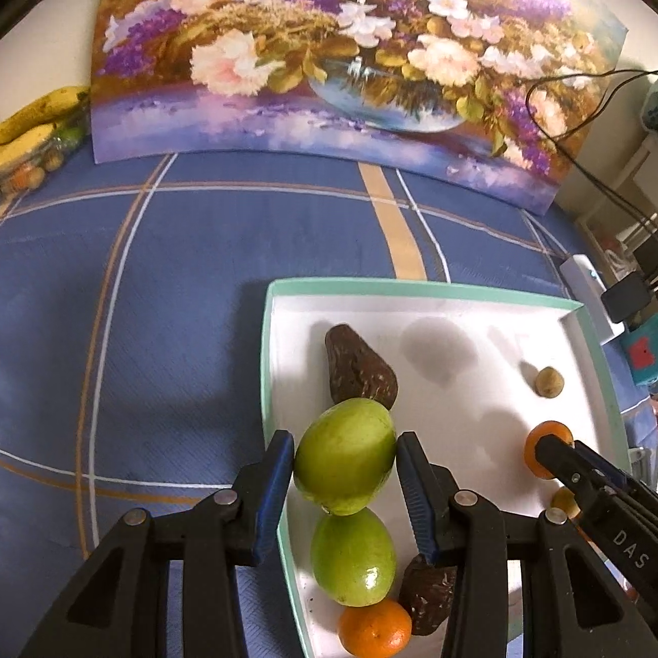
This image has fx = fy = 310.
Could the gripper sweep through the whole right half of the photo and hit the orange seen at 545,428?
yes

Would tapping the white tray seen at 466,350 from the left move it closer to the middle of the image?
no

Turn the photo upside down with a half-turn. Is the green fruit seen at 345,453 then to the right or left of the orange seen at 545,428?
right

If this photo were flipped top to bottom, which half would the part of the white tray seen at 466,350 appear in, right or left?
right

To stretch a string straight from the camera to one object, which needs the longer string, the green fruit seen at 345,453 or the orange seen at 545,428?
the orange

